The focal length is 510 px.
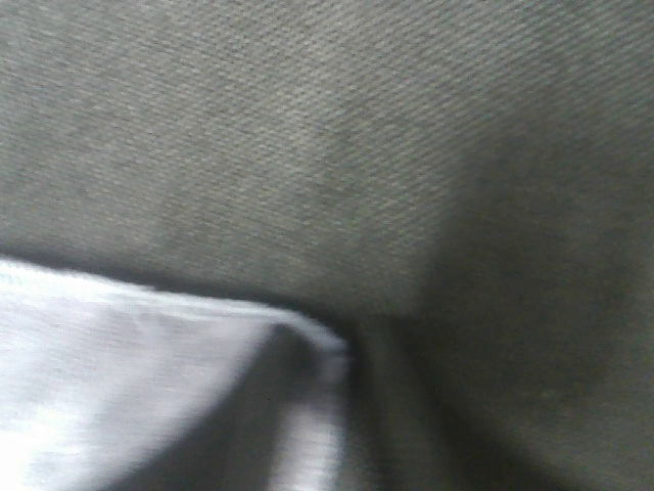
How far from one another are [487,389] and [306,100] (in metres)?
0.086

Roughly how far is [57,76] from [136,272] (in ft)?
0.176

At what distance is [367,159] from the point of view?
12.8 centimetres

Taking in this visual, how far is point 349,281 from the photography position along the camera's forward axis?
130 mm

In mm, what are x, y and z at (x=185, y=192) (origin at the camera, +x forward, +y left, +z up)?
(131, 36, 9)

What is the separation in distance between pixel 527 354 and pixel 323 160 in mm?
71

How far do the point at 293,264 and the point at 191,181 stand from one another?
0.034 m

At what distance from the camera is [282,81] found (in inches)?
5.05

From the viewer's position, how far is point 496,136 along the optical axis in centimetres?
12.7

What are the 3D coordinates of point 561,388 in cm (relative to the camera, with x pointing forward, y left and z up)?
(13.0, -5.9, -4.0)

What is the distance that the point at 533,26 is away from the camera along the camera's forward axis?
12.5 cm

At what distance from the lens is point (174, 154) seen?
131mm

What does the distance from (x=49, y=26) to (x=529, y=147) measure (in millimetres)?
125

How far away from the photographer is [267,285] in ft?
0.431

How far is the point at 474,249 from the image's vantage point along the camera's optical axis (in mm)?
129

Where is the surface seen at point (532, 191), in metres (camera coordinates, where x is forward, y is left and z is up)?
(0.127, -0.051, 0.009)

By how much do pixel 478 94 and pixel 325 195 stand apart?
45 mm

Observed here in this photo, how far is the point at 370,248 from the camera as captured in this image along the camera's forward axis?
0.426 ft
